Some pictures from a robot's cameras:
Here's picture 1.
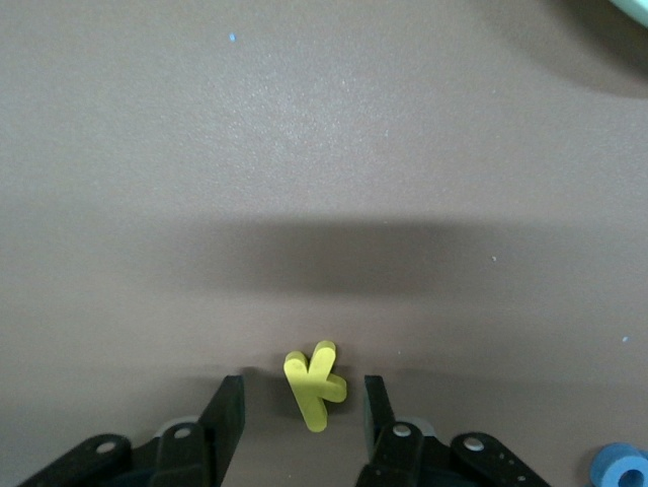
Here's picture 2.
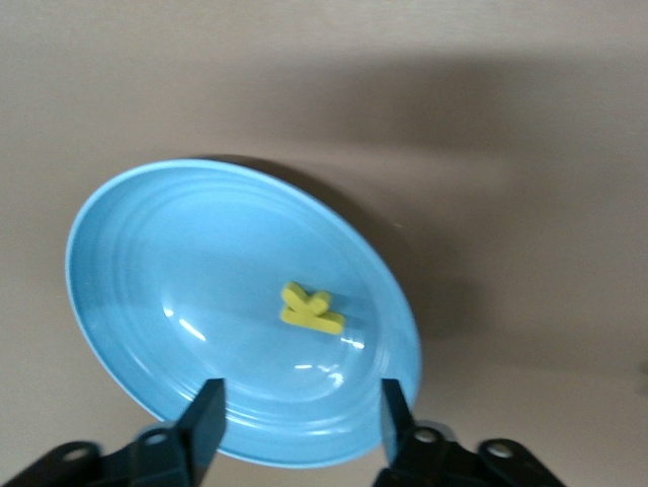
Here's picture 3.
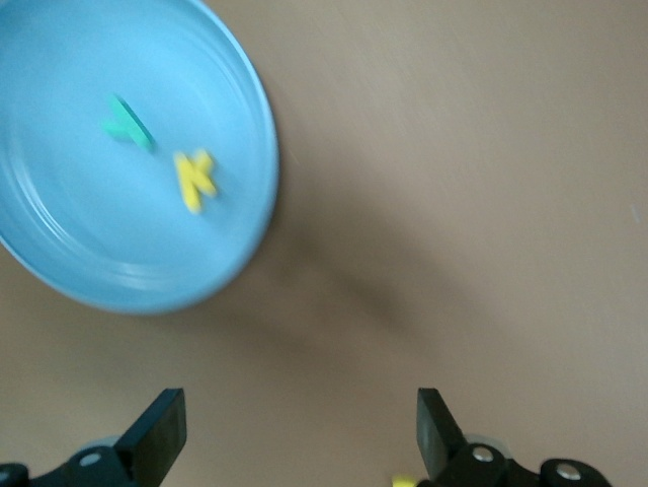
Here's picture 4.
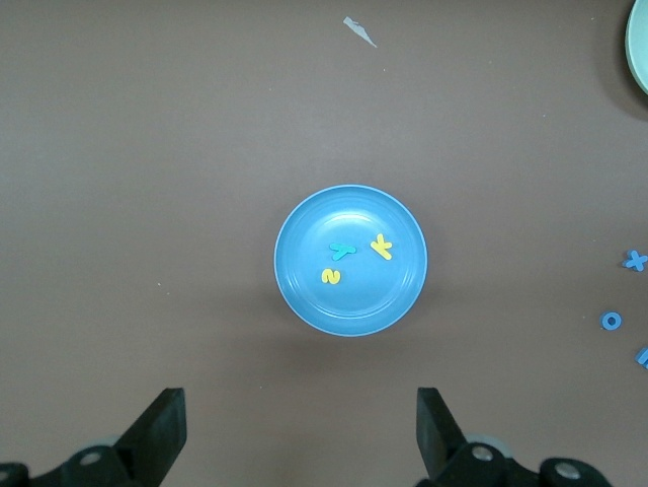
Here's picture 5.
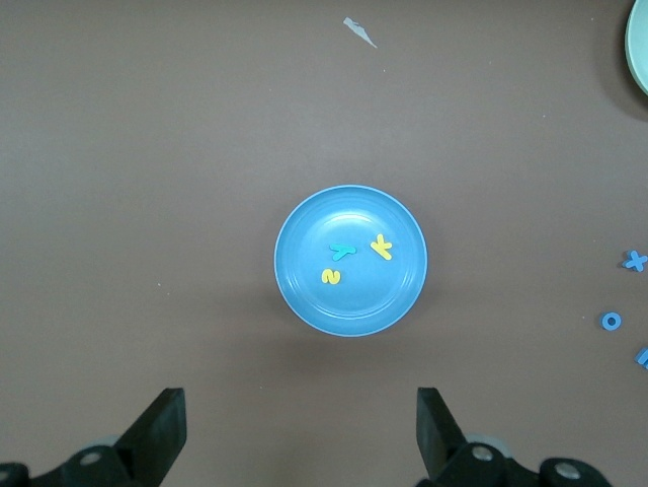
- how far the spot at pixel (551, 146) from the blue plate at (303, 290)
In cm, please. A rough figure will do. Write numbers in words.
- Thirty-eight centimetres.
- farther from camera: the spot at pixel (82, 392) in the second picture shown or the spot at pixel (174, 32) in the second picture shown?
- The spot at pixel (82, 392) in the second picture shown.
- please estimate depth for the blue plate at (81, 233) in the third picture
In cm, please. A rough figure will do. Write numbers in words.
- Twenty-six centimetres.
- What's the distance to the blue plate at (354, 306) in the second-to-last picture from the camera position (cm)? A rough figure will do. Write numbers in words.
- Fifty-three centimetres.
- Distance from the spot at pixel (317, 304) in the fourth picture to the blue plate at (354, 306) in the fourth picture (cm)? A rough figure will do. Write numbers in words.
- Five centimetres.
